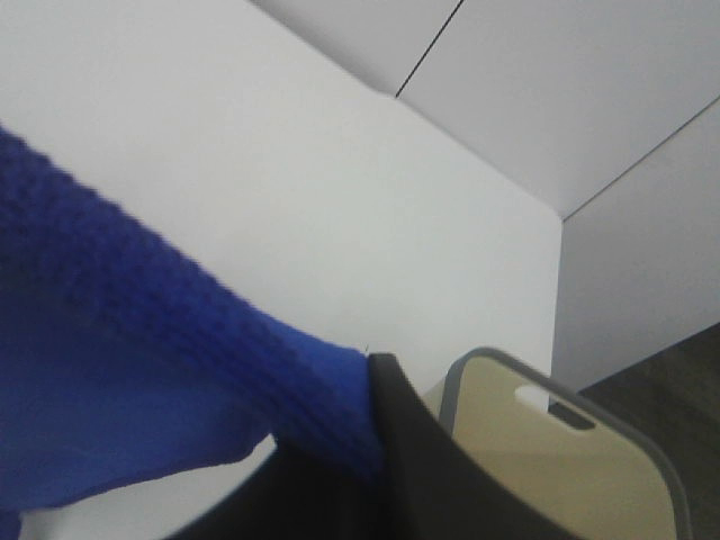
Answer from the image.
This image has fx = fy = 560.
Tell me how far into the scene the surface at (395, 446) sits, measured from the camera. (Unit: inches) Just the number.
3.2
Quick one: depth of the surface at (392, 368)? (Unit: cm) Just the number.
10.9
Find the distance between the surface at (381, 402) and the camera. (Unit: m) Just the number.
0.095
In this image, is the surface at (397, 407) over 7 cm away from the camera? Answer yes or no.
yes
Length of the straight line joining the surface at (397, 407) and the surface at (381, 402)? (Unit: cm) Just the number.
0.3
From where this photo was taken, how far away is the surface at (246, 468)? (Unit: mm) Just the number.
496
